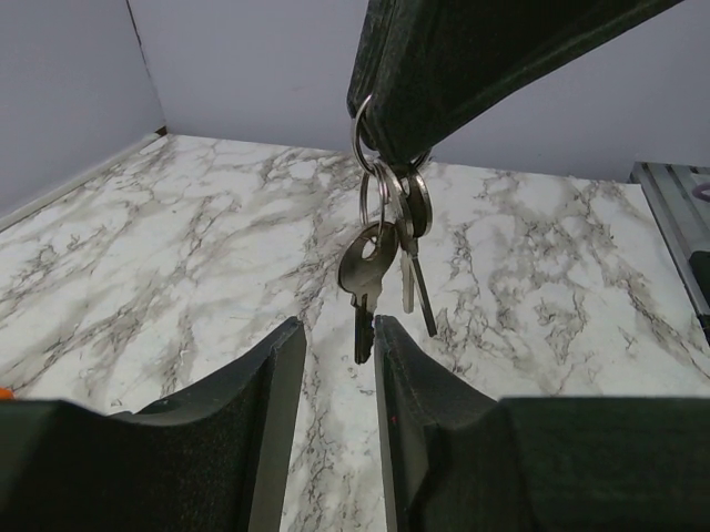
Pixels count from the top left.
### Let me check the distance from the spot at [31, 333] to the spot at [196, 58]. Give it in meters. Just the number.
0.495

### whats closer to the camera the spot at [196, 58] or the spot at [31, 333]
spot at [31, 333]

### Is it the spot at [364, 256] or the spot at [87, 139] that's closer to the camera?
spot at [364, 256]

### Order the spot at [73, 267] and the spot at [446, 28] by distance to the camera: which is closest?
spot at [446, 28]

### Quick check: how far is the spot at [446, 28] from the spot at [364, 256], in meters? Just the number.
0.052

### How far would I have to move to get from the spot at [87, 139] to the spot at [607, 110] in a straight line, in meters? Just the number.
0.713

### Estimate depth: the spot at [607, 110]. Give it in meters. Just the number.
0.550

